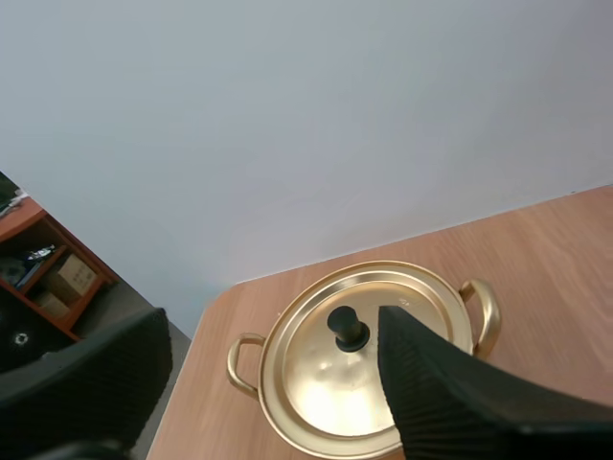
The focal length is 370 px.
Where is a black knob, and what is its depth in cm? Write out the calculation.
Pixel: (349, 326)
Opposite edges: (338, 308), (359, 349)
Span in pixels = sqrt((359 - 338)^2 + (349 - 308)^2) = 46 px
True span: about 3.3 cm
Depth = focal length * true span / span in pixels = 370 * 3.3 / 46 = 26.5 cm
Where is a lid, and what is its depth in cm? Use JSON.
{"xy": [316, 374], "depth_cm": 28.0}
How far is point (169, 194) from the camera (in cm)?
44.4
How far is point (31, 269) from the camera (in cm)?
186.7
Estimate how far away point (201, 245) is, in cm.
49.7
